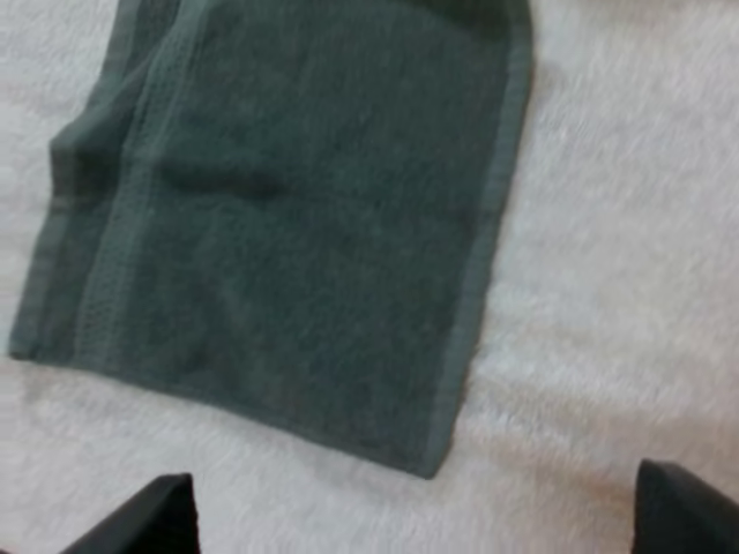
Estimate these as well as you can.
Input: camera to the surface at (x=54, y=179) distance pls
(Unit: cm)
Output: ~48.6cm.
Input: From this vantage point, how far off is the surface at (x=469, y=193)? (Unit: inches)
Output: ~16.0in.
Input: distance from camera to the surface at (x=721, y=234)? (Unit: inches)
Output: ~14.4in.
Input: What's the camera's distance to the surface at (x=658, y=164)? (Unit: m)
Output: ~0.383m.
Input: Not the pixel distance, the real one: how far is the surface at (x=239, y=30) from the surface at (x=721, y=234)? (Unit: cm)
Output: ~32.8cm.
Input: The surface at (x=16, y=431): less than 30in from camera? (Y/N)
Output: Y.
